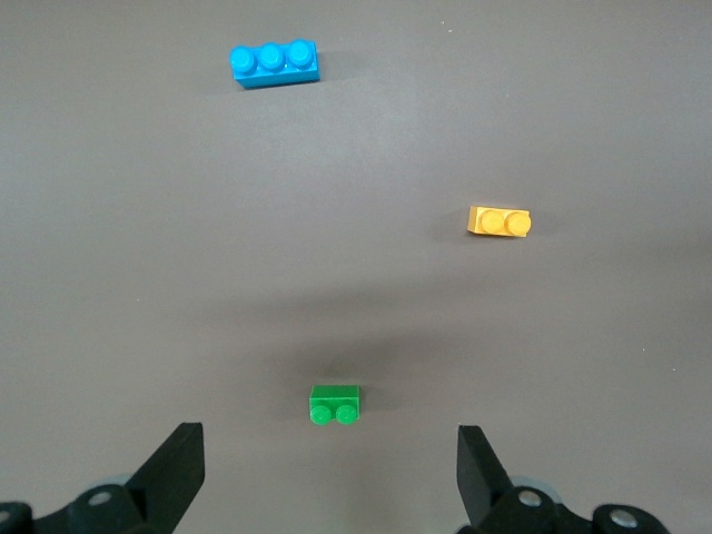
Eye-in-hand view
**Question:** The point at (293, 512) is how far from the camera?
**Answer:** 62.2cm

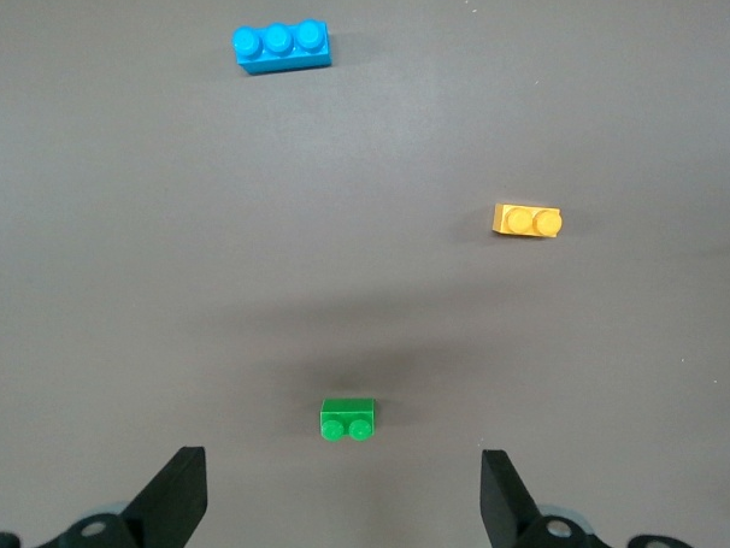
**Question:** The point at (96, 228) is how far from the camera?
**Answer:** 54.7cm

